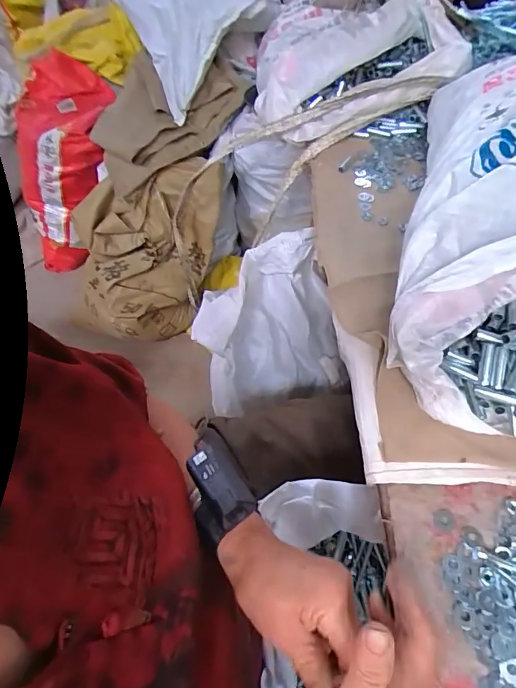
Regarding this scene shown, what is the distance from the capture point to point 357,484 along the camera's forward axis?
51.6 centimetres

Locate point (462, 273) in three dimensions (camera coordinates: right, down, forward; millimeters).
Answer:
(204, -70, 433)

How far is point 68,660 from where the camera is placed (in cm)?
22.3

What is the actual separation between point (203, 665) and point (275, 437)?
0.991ft

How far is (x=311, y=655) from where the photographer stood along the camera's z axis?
31.3 centimetres

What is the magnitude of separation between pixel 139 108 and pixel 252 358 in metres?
0.620

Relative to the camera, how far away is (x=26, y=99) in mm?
999

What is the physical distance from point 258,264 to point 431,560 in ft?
1.861

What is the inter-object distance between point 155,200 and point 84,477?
796 mm

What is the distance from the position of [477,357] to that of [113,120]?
900mm

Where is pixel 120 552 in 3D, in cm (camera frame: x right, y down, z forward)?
(-8.7, 13.2, 27.6)

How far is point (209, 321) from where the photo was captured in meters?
0.794

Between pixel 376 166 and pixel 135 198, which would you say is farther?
pixel 135 198

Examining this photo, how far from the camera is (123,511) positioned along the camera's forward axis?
0.292 m

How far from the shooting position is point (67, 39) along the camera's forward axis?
1053 millimetres

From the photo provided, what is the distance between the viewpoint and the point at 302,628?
1.035 ft

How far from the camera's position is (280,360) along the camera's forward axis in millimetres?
827

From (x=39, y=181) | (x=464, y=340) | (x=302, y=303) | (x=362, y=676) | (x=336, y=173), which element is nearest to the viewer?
(x=362, y=676)

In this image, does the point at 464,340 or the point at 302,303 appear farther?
the point at 302,303

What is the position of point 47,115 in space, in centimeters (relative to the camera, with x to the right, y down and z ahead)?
(-47.3, -51.3, 98.0)

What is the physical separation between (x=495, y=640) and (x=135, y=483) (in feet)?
1.069

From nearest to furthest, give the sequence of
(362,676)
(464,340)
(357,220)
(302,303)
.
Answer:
(362,676) < (464,340) < (357,220) < (302,303)
